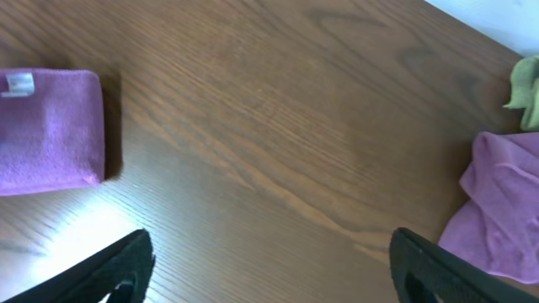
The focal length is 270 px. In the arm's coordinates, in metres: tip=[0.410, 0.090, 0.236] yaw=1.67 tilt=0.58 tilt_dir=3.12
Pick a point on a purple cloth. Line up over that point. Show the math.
Purple cloth: pixel (51, 120)
Where the gripper would land: (252, 208)
Offset right in the image ≈ -0.219 m
Offset up in the image ≈ 0.094 m
Image right, in the arm's axes = (cos(yaw), sin(yaw)) = (cos(1.67), sin(1.67)) = (-0.099, 0.995)
Image up, in the arm's axes = (-sin(yaw), cos(yaw)) = (-0.995, -0.099)
Move = offset right × image right + offset up × image up = -0.219 × (-0.099, 0.995) + 0.094 × (-0.995, -0.099) = (-0.072, -0.227) m
New position = tip + move = (0.410, 0.090) + (-0.072, -0.227) = (0.338, -0.137) m
Length of the move = √((-0.072)² + (-0.227)²) = 0.238 m
Lined up before the move (within 0.02 m)? 0.238 ≥ 0.02, so no
